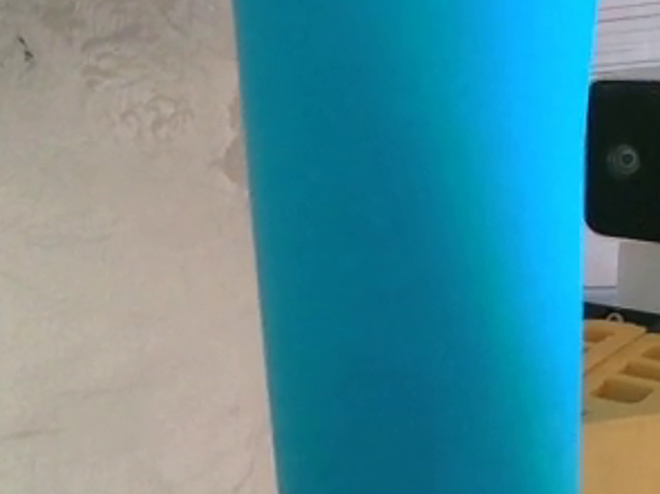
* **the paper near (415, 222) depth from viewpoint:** 6cm.
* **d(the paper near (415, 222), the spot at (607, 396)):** 12cm.
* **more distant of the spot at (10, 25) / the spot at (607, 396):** The spot at (10, 25).
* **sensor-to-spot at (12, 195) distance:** 33cm.
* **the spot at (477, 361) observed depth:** 6cm.
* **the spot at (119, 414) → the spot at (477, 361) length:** 34cm.
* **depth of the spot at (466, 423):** 6cm.
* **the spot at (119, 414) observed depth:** 37cm.
